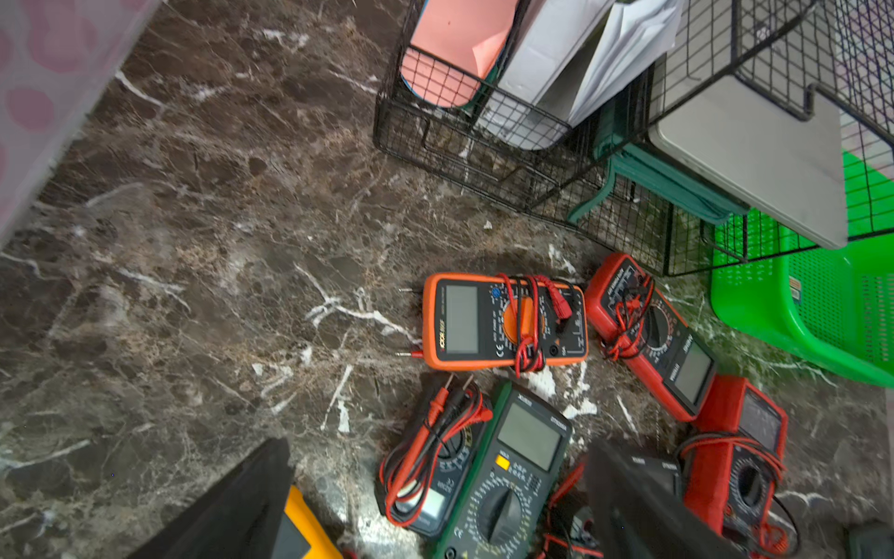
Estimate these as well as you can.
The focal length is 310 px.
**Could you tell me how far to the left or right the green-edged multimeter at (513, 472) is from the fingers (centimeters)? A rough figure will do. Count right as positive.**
7

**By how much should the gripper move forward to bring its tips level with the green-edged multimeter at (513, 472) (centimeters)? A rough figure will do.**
12

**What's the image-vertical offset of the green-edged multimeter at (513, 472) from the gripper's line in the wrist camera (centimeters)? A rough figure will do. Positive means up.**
-19

